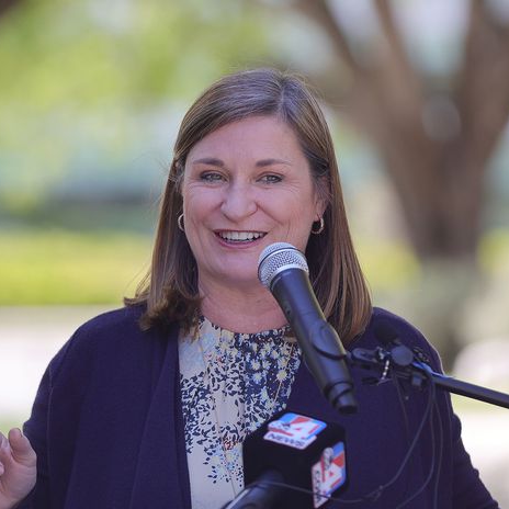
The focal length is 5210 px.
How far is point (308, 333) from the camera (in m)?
5.037
